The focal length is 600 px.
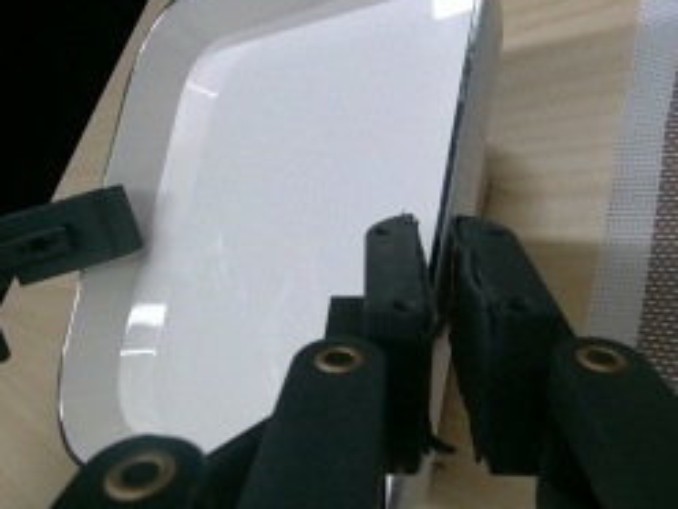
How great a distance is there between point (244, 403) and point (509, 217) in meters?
0.103

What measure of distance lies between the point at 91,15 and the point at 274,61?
0.628 meters

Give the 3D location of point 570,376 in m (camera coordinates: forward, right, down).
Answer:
(0.065, 0.026, 0.013)

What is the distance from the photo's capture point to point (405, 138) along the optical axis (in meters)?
0.161

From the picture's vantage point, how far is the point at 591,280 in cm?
16.7

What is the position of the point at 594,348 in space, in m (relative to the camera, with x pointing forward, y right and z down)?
(0.069, 0.030, 0.011)

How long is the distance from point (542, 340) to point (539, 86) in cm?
15.9

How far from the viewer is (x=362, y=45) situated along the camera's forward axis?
0.599ft

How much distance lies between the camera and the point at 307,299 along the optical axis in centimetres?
17.0

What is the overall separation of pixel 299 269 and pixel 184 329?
0.052m

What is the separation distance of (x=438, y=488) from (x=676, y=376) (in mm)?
75

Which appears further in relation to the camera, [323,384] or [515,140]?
[515,140]

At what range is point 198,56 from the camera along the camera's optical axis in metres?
0.238

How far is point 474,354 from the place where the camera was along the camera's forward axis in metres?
0.081

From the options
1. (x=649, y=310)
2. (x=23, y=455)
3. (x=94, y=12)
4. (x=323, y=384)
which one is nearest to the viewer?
(x=323, y=384)

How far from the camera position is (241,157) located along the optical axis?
0.207 metres

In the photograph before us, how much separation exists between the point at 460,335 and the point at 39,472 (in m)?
0.348

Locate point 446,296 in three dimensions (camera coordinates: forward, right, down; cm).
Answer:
(9.7, 1.8, 0.7)

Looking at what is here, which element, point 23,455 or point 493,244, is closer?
point 493,244

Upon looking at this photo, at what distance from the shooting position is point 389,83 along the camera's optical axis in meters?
0.170

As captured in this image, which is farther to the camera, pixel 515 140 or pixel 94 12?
pixel 94 12

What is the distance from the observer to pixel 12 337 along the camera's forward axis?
476mm

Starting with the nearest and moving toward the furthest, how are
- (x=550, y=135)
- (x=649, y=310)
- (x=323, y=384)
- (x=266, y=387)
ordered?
(x=323, y=384)
(x=649, y=310)
(x=266, y=387)
(x=550, y=135)
